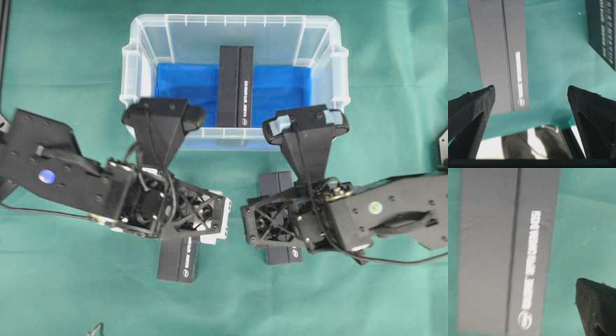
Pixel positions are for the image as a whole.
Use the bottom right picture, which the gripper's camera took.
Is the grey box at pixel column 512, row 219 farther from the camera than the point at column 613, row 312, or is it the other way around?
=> The grey box at pixel column 512, row 219
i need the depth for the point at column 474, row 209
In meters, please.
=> 0.232 meters
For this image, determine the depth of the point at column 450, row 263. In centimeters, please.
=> 34.4 centimeters
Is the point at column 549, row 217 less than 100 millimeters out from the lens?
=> No
